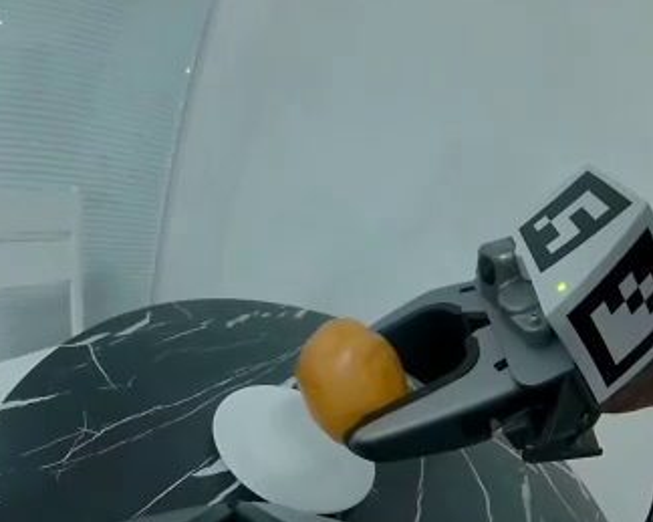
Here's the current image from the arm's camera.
Looking at this photo, what's the depth of the plate located at (277, 446) (centimeters)?
=> Roughly 23.0 centimetres.
distance camera the spot located at (349, 375)
(Unit: centimeters)
=> Roughly 16.8 centimetres.
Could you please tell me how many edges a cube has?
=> A cube has twelve edges.
From the camera, how far is the spot at pixel (206, 248) (centimeters)?
=> Roughly 101.9 centimetres.
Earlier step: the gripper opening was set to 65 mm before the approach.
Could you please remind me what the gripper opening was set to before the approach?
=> The gripper opening was set to 65 mm.
If I drew a straight line from the spot at pixel (206, 248) to the plate located at (277, 446), how long would it be (centimeters)?
=> Roughly 89.9 centimetres.
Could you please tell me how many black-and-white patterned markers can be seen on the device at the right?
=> There are two patterned markers in view.
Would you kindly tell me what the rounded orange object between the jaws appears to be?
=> A piece of fruit
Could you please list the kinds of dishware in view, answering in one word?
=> Plate
